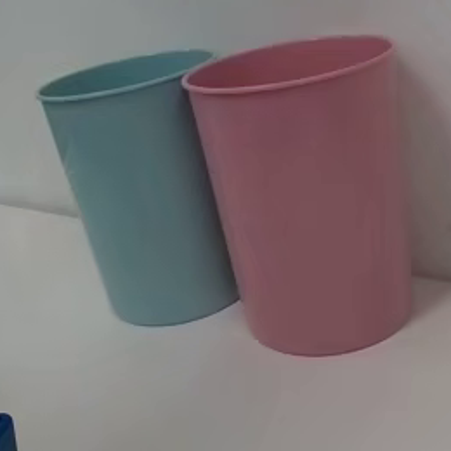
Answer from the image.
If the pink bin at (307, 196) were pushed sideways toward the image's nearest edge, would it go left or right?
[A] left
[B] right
[B] right
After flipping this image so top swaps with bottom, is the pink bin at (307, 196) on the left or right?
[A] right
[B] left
[A] right
